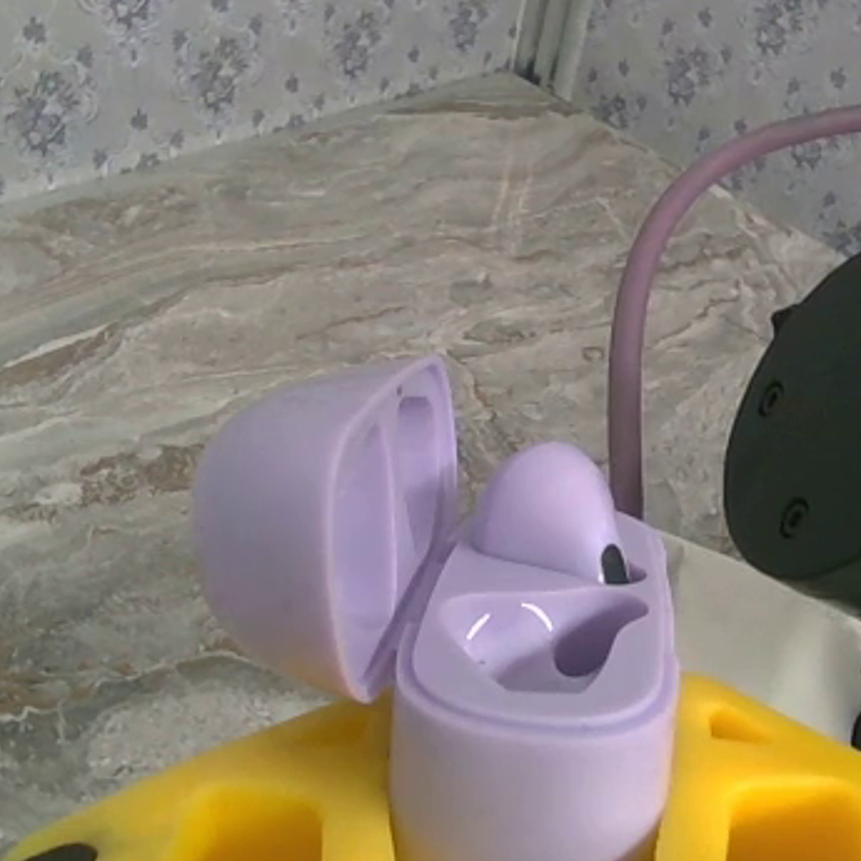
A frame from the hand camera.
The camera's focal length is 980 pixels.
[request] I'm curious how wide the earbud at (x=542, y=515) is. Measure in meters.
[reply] Best guess: 0.010 m.
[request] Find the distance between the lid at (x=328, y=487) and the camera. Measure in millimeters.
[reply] Estimated at 63 mm.
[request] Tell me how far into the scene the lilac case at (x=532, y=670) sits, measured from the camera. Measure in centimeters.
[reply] 7.0 cm from the camera.
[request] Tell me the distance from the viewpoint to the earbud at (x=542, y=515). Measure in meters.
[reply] 0.074 m or so.
